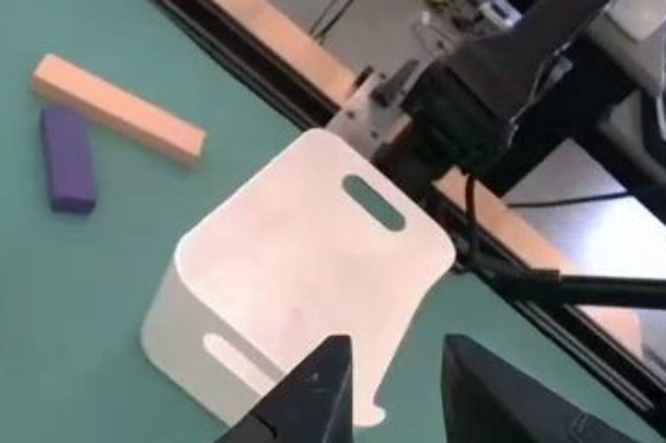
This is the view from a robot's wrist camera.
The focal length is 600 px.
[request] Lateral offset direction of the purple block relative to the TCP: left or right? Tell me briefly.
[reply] Going by the photo, left.
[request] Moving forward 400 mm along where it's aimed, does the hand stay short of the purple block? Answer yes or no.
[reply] no
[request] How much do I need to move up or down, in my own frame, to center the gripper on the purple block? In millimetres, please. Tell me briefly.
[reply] 7 mm up relative to the gripper axis.
